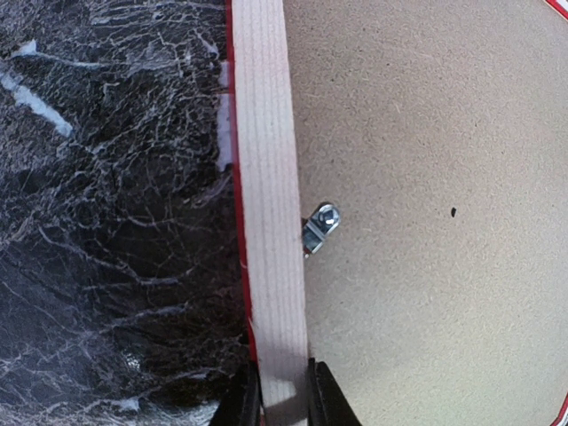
1. Work out how far point <114, 19> is from the camera's viewpoint. Use millimetres. No need to be exact. Answer in JSON.
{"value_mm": 82}
2. Report the depth value at the rail at <266, 177>. Use millimetres. No need to be exact. Answer in JSON.
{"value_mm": 79}
3. Compared with point <506, 62>, is point <44, 78> farther from the camera? Answer in JSON.
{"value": false}
4. Next, the distance between the rail at <266, 177> and the backing board at <426, 222>. Use millimetres. No need to be exact. Answer in JSON.
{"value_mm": 65}
5. Could you work out the distance between point <506, 62> and point <239, 382>? Use millimetres. No need to be exact. Answer in JSON.
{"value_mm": 183}
